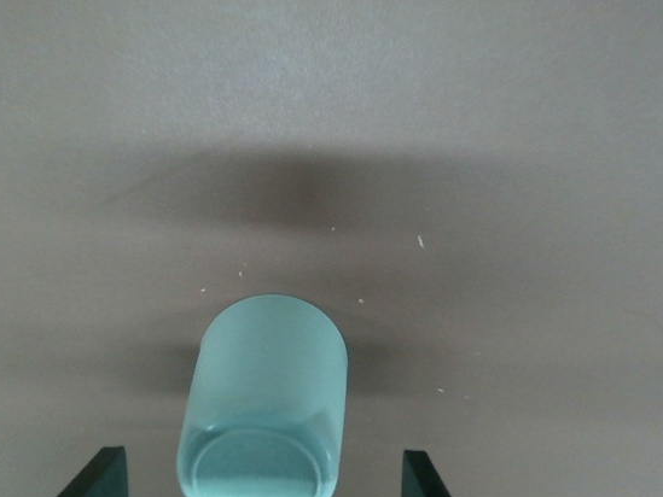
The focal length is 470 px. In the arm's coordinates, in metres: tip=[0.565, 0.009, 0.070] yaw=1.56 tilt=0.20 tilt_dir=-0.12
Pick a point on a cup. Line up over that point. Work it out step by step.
Cup: pixel (263, 410)
Where the gripper would land: (269, 461)
Error right in the picture ≈ -0.001 m
Error up in the picture ≈ 0.023 m
Picture right, in the arm's axes = (cos(yaw), sin(yaw)) = (cos(1.56), sin(1.56)) = (0.011, 1.000)
Picture up, in the arm's axes = (-sin(yaw), cos(yaw)) = (-1.000, 0.011)
Move = error right × picture right + error up × picture up = -0.001 × (0.011, 1.000) + 0.023 × (-1.000, 0.011) = (-0.023, -0.001) m
New position = tip + move = (0.565, 0.009) + (-0.023, -0.001) = (0.542, 0.008) m
Length of the move = √((-0.023)² + (-0.001)²) = 0.023 m
Lined up to begin with (within 0.02 m)? 0.023 ≥ 0.02, so no
